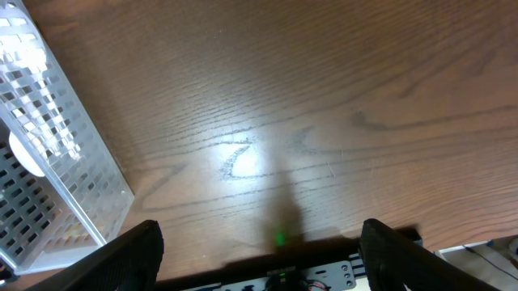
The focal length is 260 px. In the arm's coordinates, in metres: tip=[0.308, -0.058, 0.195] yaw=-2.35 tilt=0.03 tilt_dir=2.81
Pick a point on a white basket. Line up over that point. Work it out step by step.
White basket: at (49, 214)
Spot straight below the gripper: (255, 91)
Error right in the image ≈ -0.273 m
Error up in the image ≈ -0.167 m
Image right, in the arm's axes = (cos(yaw), sin(yaw)) = (cos(-2.35), sin(-2.35)) = (-0.703, -0.711)
Image up, in the arm's axes = (-sin(yaw), cos(yaw)) = (0.711, -0.703)
Move = error right × image right + error up × image up = -0.273 × (-0.703, -0.711) + (-0.167) × (0.711, -0.703) = (0.073, 0.312) m
New position = tip + move = (0.308, -0.058) + (0.073, 0.312) = (0.381, 0.254) m
Length of the move = √(0.073² + 0.312²) = 0.320 m
Lined up before moving (within 0.02 m)? 0.320 ≥ 0.02, so no
